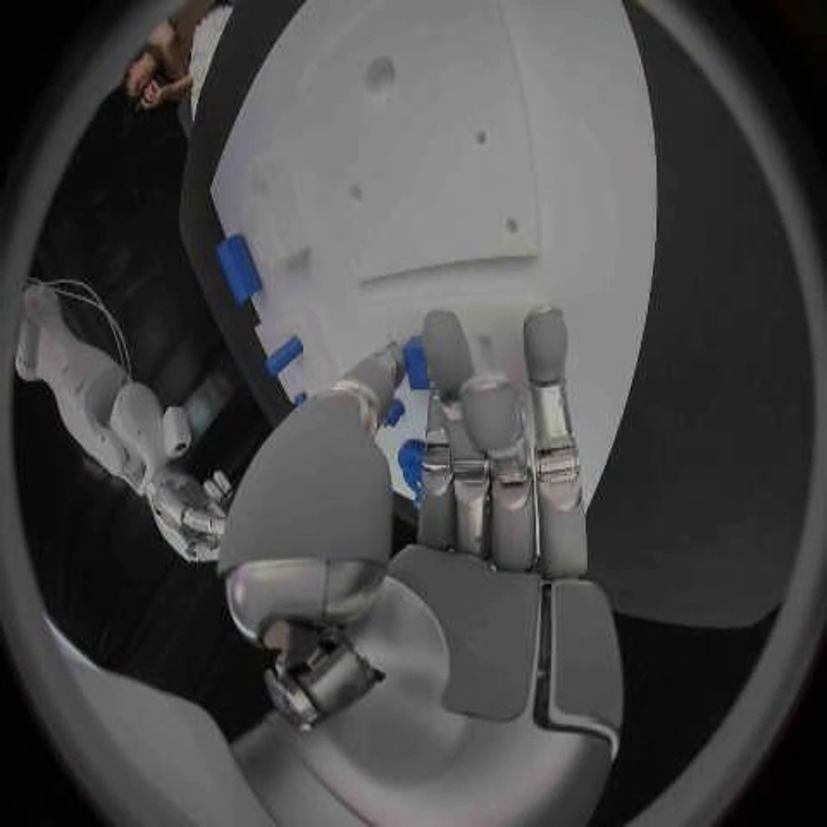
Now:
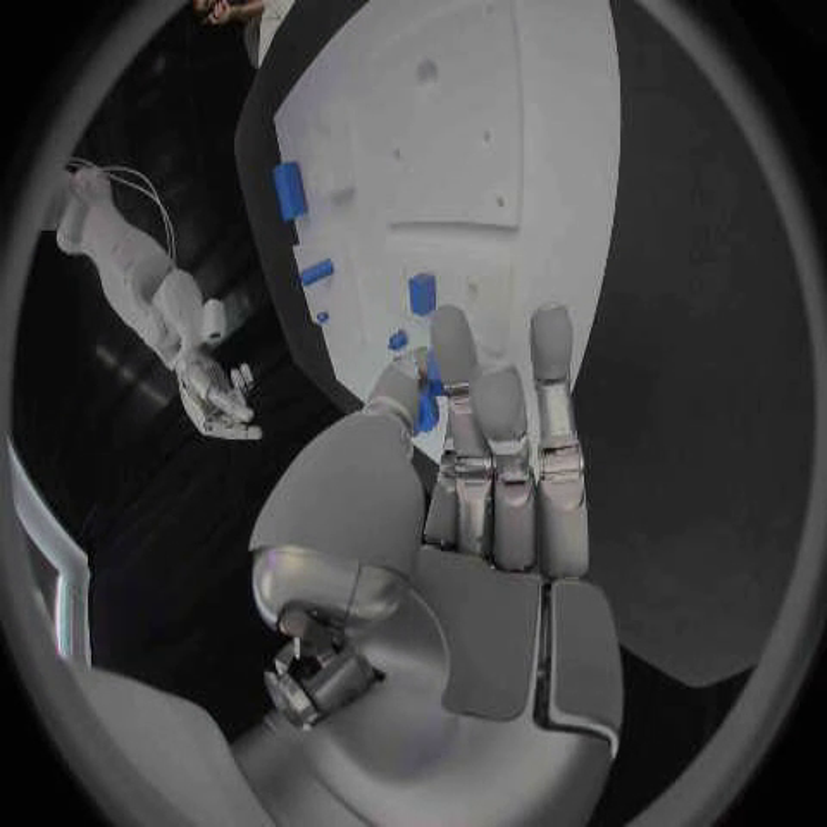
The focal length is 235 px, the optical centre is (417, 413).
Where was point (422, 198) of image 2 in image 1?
[401, 241]
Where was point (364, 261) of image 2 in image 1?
[337, 331]
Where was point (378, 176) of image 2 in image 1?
[337, 227]
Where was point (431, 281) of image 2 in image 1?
[430, 344]
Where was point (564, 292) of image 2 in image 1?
[601, 322]
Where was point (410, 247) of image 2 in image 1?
[393, 305]
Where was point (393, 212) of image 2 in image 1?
[364, 267]
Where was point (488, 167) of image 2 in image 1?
[488, 182]
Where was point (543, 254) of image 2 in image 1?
[571, 280]
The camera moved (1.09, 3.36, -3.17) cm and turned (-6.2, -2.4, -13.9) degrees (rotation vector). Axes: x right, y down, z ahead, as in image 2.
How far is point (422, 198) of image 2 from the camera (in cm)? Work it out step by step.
Match in image 1: (401, 241)
Lens distortion: too large to triangulate
Depth ≈ 13.1 cm
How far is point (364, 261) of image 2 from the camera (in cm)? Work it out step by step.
Match in image 1: (337, 331)
Lens distortion: too large to triangulate
Depth ≈ 21.2 cm
